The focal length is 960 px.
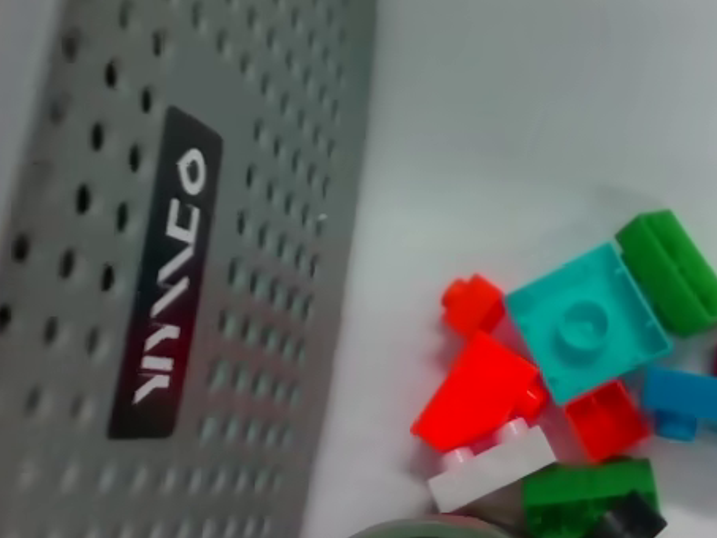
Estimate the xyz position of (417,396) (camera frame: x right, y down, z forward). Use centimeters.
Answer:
(1.6, 3.4, 25.8)

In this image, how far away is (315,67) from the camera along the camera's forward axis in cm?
22.6

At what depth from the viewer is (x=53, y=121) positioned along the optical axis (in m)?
0.139

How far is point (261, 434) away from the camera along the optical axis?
0.709ft

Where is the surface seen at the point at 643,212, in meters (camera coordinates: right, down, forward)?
(0.074, -0.015, 0.249)

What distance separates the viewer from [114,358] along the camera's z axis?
0.161 metres

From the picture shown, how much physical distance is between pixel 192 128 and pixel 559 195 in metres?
0.118

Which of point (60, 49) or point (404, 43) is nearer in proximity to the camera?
point (60, 49)

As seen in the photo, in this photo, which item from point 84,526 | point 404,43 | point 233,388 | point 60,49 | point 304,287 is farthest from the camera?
point 404,43

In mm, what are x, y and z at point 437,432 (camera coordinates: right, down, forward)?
(20, 41, 242)

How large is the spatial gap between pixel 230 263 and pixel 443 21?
12.2 centimetres

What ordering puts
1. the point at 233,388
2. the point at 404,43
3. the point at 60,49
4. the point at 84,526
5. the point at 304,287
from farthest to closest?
the point at 404,43 > the point at 304,287 > the point at 233,388 > the point at 84,526 > the point at 60,49

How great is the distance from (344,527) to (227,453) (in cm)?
6.8

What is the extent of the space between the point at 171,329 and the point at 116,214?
2.8 centimetres

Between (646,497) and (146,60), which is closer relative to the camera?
(146,60)

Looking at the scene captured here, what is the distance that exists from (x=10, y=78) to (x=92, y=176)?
0.027 m

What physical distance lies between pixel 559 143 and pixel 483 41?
0.038 meters

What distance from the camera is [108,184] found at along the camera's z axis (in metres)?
0.153

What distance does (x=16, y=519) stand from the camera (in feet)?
0.470

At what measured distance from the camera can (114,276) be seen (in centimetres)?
15.8

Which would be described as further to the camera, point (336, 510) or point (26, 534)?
point (336, 510)

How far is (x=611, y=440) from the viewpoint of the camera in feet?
0.766

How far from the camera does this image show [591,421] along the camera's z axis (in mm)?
236
